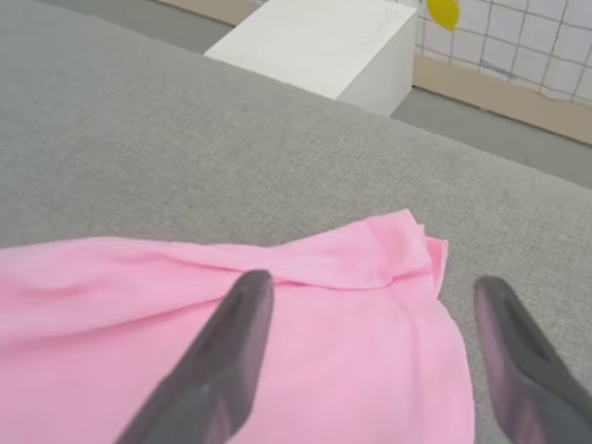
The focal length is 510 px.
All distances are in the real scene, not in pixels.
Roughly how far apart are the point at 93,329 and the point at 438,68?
73.8 centimetres

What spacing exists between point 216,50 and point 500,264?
0.61 meters

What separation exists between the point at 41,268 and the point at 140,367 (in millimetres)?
60

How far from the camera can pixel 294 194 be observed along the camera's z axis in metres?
0.28

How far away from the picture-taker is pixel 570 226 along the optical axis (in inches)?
9.94

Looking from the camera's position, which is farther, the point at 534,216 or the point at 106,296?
the point at 534,216

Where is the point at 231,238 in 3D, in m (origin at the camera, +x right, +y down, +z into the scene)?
(-0.031, 0.008, 0.261)

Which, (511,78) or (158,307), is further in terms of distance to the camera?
(511,78)

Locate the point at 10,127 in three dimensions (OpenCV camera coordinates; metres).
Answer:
(-0.175, -0.058, 0.338)

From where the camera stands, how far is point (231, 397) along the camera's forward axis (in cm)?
8.3

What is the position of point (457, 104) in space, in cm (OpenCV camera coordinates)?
(27.2, -19.8, 83.9)

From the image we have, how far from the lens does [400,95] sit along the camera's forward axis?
84.0cm

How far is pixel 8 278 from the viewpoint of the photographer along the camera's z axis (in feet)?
0.71

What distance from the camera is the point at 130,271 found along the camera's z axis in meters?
0.21

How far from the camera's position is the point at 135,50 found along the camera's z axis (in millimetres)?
399

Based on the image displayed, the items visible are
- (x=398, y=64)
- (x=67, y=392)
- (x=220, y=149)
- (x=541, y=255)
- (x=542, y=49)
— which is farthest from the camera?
(x=398, y=64)

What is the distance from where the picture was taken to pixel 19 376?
198mm

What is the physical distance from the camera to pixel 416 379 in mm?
177

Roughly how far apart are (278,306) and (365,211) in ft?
0.28

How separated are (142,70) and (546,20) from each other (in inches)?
21.36

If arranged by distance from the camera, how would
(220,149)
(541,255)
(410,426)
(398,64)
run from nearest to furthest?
(410,426) < (541,255) < (220,149) < (398,64)

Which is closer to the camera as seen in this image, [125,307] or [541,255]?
[125,307]

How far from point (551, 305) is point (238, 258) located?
0.14 metres
